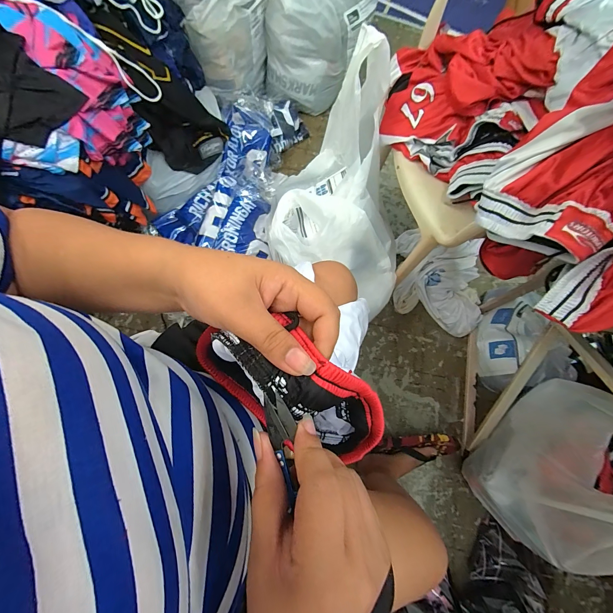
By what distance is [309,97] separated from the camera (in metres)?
1.18

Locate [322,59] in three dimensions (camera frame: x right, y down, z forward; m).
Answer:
(0.062, -0.917, 1.090)

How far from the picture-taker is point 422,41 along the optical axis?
26.14 inches

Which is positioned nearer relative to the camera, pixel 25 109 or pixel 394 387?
pixel 25 109

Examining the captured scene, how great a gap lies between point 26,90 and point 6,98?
0.122 feet

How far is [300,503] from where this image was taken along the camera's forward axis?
14.2 cm

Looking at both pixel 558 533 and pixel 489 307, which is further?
pixel 489 307

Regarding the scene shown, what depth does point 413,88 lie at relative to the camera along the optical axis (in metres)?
0.64

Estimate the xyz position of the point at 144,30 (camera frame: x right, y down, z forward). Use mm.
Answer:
(-432, -736, 790)

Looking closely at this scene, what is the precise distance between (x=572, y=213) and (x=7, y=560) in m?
0.54

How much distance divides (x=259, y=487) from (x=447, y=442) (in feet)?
2.75

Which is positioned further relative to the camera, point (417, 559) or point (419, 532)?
point (419, 532)

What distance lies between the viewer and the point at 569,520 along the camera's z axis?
1.929 ft

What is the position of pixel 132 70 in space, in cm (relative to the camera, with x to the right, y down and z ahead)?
(-45.4, -61.6, 77.3)

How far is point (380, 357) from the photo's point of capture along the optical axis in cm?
97.4

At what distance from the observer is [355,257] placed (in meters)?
0.71

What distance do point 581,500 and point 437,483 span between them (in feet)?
1.26

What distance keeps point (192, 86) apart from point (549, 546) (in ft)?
5.31

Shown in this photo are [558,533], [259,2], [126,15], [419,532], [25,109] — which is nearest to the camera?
[419,532]

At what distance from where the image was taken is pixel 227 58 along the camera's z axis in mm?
998

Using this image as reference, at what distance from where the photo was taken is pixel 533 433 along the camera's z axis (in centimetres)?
71.1

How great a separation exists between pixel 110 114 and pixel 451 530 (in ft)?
4.65

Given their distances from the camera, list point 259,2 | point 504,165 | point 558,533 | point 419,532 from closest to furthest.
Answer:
point 504,165 < point 419,532 < point 558,533 < point 259,2
